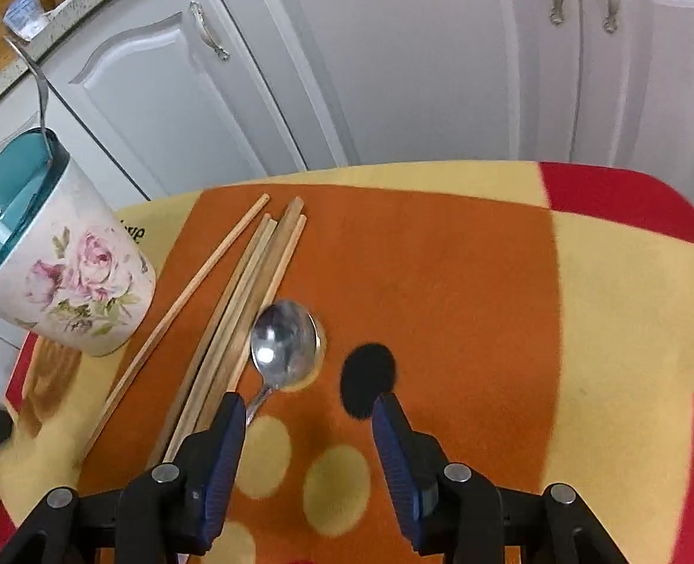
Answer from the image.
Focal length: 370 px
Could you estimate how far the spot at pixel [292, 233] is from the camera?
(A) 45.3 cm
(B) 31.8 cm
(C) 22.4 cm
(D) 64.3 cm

(C) 22.4 cm

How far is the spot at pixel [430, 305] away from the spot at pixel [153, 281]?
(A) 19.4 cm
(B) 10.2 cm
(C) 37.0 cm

(A) 19.4 cm

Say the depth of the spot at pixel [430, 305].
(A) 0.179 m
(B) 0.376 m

(A) 0.179 m

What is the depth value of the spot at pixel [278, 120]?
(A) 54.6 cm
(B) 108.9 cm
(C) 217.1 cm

(A) 54.6 cm

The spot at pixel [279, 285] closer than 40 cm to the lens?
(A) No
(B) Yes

(B) Yes

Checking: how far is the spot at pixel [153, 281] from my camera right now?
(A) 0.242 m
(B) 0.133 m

(A) 0.242 m

